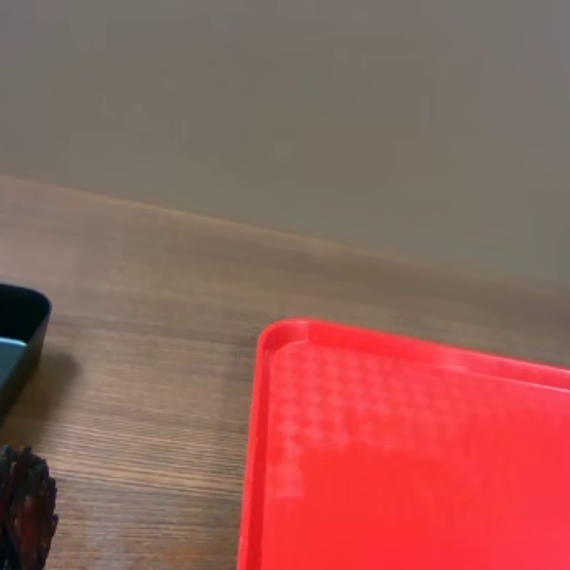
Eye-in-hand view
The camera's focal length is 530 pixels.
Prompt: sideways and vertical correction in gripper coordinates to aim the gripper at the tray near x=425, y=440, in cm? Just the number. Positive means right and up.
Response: 7.7, -18.2

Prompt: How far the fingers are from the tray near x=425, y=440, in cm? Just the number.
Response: 29.4

